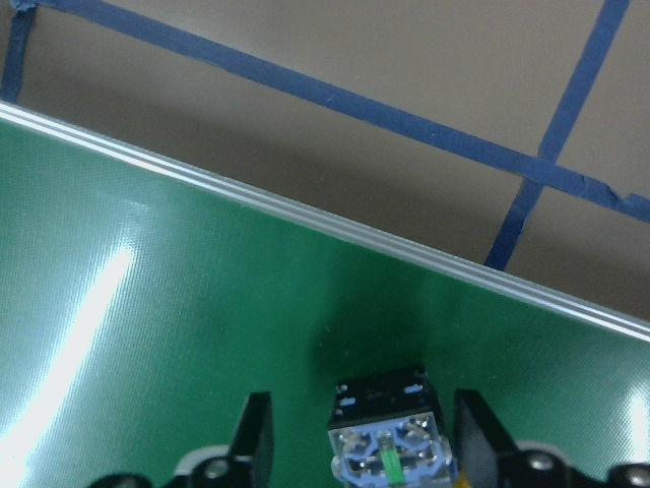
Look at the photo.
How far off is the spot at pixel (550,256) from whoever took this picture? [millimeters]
Maybe 222 mm.

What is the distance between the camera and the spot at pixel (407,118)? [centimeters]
Around 21.2 cm.

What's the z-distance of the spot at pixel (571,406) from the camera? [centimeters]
About 16.4 cm from the camera.

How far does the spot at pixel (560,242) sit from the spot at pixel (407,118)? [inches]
They're about 3.6 in apart.

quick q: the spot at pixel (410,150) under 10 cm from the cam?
no

